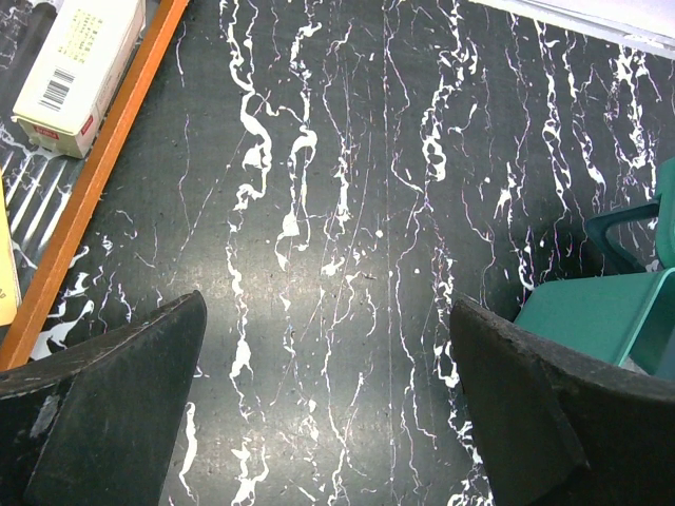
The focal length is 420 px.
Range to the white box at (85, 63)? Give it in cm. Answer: 24.0cm
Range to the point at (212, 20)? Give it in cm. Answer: 33.1cm
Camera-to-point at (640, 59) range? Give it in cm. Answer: 51.9cm
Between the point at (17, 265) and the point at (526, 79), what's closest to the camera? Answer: the point at (17, 265)
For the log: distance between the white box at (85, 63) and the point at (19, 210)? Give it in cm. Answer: 10.7cm
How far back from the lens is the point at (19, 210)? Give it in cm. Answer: 26.9cm
